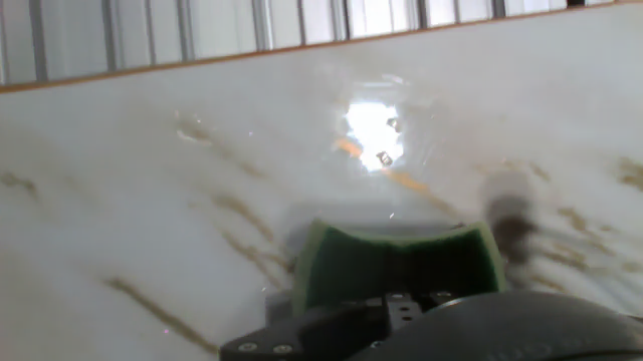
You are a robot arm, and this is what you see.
Distance of the point at (x=227, y=134) from the lens? A rough figure will do.
about 0.27m
How far is the point at (x=192, y=53) from where the picture was taken? A rough figure will do.
about 0.27m
Check: the point at (x=622, y=143) nearer than 0.1m to camera?
no
Guess how far the point at (x=480, y=136) is from the lens. A rough figure will do.
about 0.26m
Camera distance of the point at (x=129, y=139)? A rough figure will do.
about 0.27m
